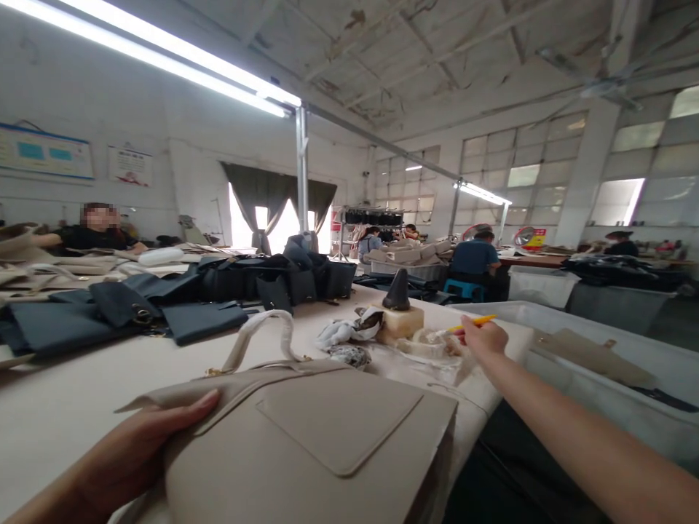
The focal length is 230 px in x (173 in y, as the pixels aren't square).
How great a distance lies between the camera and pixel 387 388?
0.287m

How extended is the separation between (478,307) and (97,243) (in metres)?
2.899

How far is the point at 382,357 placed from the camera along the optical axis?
508 millimetres

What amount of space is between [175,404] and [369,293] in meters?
0.870

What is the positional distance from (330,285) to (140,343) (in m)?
0.592

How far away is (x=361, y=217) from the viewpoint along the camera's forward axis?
22.451 feet

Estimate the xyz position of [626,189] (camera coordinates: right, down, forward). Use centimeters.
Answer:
(892.8, -310.4, 770.8)

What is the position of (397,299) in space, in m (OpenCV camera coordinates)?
(0.117, 0.122, 0.569)

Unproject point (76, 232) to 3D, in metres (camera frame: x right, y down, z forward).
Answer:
(-2.228, -0.327, 1.863)

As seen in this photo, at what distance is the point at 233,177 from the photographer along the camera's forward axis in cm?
641.9

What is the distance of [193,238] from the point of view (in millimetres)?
4543

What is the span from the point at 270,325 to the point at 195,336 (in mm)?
213

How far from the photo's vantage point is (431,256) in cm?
317.3

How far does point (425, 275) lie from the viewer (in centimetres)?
322.7

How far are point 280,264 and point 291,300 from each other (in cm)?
17.9

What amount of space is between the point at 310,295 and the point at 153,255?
1.190 metres

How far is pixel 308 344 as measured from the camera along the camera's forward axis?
575 millimetres

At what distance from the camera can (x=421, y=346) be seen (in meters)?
0.503
